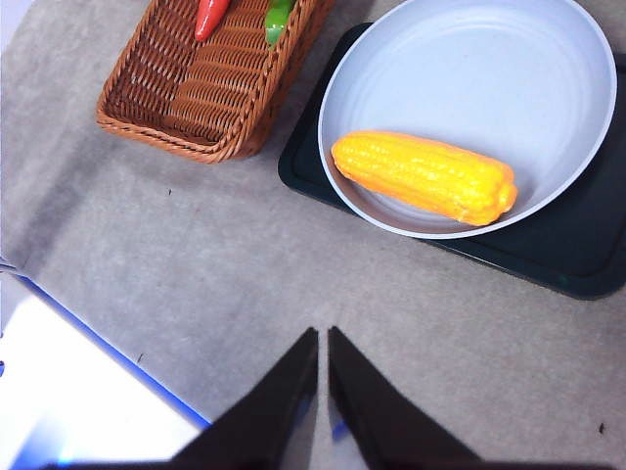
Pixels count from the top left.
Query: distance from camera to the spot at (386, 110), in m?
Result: I'd estimate 0.350 meters.
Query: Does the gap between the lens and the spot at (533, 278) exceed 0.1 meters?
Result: Yes
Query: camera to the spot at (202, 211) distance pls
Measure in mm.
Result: About 404 millimeters from the camera.
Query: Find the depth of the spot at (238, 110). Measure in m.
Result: It's roughly 0.407 meters from the lens.
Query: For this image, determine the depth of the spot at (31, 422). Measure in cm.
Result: The depth is 41.1 centimeters.
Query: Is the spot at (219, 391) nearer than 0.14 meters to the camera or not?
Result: No
